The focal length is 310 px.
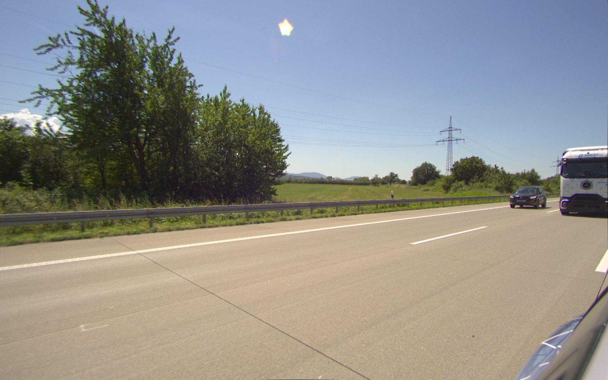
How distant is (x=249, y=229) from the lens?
11.1 m

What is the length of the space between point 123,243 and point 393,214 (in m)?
13.0

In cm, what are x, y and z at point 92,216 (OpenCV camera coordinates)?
(-649, 90, 984)

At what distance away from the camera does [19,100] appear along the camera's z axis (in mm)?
17866

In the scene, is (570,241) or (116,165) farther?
(116,165)

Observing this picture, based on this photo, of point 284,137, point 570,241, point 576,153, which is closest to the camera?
point 570,241

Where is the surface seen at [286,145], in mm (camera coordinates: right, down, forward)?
(-1028, -2974, 23680)

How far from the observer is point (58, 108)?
17.4m

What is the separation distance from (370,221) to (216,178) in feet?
36.2

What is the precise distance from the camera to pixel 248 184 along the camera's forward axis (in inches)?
918

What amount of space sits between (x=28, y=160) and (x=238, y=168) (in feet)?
41.8

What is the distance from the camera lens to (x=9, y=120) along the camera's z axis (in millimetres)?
17330

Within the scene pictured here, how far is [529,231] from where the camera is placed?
418 inches

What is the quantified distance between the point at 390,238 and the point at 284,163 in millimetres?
17766

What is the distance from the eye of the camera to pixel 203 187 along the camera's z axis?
20.8 m

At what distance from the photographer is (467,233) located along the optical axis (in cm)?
1006

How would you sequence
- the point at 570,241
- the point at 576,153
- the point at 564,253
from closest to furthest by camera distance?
the point at 564,253 → the point at 570,241 → the point at 576,153

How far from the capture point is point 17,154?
18530 mm

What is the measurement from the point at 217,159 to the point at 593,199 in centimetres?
2208

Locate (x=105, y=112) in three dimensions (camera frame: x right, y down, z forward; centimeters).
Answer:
(-1097, -399, 1772)

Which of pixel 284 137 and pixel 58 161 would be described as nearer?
pixel 58 161

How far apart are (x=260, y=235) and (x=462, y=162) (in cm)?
7664

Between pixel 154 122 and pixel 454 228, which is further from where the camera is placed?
pixel 154 122
